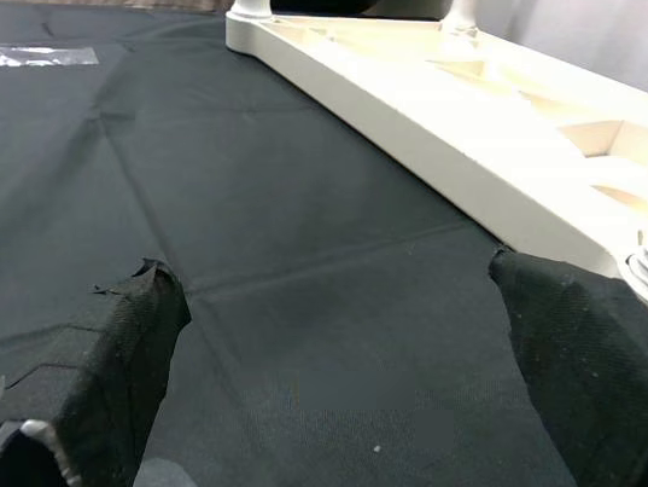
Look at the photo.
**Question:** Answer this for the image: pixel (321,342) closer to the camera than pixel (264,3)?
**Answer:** Yes

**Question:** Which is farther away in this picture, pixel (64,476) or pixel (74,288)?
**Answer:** Pixel (74,288)

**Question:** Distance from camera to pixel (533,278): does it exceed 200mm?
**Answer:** No

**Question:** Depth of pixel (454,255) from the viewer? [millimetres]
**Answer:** 280mm

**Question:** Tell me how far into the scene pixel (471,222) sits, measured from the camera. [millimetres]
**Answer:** 317mm

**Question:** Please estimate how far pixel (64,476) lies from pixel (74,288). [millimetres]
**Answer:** 162mm

